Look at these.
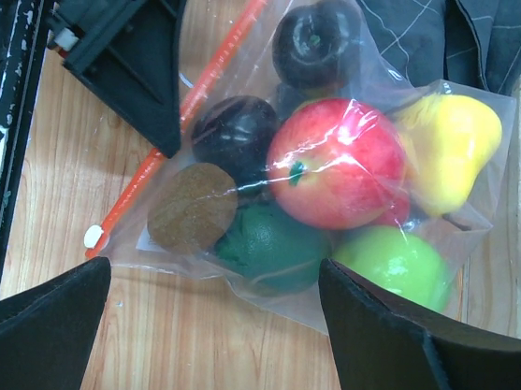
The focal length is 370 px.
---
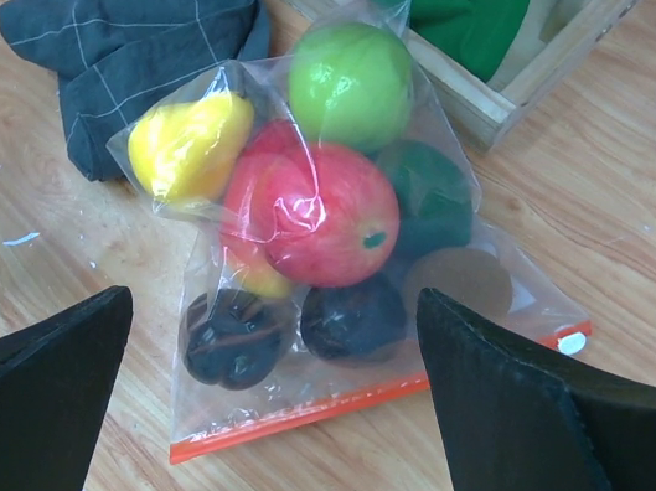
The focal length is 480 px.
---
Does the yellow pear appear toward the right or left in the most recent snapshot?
left

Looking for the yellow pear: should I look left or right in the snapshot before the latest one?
right

